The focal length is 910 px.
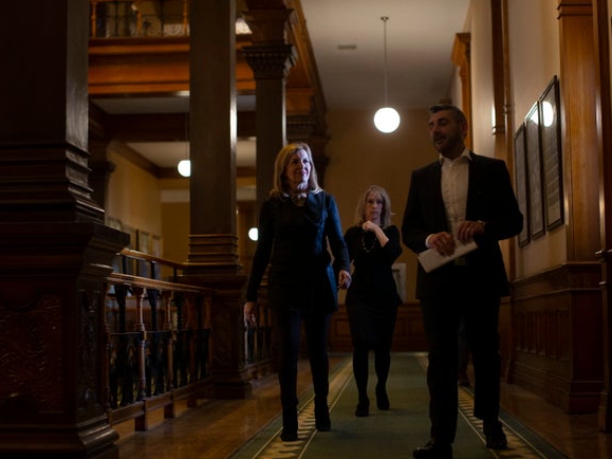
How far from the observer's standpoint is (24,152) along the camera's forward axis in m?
3.52

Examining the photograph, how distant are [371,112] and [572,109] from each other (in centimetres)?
1279

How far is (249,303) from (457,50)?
9595mm

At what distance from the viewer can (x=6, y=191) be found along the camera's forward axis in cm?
349

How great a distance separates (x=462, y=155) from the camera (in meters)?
3.85

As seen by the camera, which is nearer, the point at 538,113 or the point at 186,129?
the point at 538,113

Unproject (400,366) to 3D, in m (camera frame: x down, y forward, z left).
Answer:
(1.81, 12.05, -1.25)

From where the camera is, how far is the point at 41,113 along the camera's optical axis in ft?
11.6

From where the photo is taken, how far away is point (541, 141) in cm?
695

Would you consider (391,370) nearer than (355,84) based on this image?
Yes

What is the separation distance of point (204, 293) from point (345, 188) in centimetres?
1148

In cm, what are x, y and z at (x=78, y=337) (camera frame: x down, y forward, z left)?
(40, 340, 84)

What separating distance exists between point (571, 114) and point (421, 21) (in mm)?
7692

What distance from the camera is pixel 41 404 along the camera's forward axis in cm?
334

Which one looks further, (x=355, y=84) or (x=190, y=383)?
(x=355, y=84)

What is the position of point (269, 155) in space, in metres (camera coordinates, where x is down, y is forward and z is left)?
(-0.86, 10.65, 0.43)

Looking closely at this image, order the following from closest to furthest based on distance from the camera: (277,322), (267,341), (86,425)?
(86,425) → (277,322) → (267,341)

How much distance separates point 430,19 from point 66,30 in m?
10.3

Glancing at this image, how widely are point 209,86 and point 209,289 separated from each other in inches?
65.1

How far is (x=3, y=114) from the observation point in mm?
3549

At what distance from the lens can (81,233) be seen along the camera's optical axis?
335 cm

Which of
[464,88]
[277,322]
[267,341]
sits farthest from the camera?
[464,88]

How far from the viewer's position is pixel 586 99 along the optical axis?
5.98m
